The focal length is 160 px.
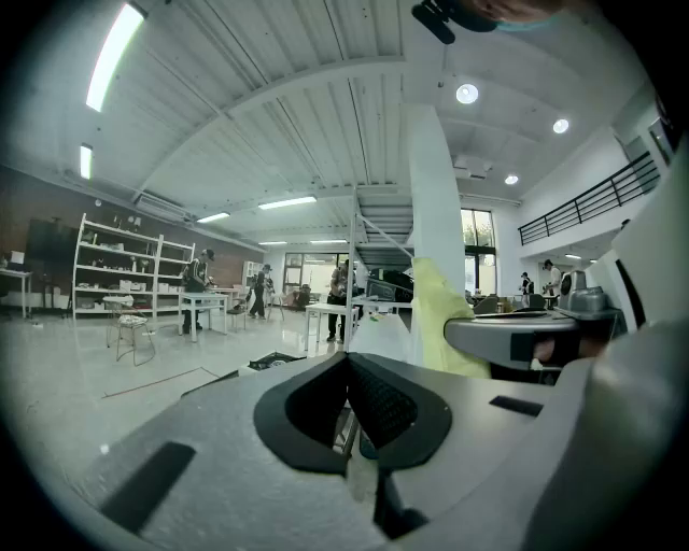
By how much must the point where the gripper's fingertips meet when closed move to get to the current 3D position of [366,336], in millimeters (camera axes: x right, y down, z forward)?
(229, 610, 1489)

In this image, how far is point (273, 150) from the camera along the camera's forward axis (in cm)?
189.9

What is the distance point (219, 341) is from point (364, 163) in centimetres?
386.7

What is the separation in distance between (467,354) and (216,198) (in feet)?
15.021

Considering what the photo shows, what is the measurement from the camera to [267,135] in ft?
5.302

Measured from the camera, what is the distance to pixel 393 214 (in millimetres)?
1602

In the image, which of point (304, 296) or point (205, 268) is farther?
point (304, 296)

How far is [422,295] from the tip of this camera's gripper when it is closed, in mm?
83

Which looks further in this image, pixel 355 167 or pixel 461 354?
pixel 355 167

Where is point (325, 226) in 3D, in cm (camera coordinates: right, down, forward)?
(-55.5, -142.1, 490.1)

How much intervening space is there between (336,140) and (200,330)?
417.2 centimetres

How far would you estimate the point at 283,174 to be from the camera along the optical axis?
98.02 inches

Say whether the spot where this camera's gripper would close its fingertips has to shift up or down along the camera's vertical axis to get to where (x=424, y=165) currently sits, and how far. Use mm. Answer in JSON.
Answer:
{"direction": "up", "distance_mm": 773}

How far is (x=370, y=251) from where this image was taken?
4.749 ft

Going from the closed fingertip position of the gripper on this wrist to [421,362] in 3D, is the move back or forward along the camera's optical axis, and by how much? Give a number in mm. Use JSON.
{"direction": "forward", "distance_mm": 697}

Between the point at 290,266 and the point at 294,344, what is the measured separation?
2.780 m

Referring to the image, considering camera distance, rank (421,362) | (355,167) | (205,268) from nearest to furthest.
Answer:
(421,362), (355,167), (205,268)

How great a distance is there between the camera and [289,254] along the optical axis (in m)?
5.016

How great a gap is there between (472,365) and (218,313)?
188.88 inches

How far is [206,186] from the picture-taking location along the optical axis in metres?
2.506

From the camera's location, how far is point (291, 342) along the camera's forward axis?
285.8 cm

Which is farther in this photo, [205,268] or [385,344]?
[205,268]

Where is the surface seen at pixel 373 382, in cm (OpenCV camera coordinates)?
(1.6, 5.9, 7.6)

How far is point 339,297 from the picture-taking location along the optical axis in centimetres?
323.6

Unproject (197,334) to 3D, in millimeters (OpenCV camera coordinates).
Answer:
(-2834, 1206, 2404)

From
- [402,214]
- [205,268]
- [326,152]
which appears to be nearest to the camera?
[402,214]

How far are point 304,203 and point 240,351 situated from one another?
3241mm
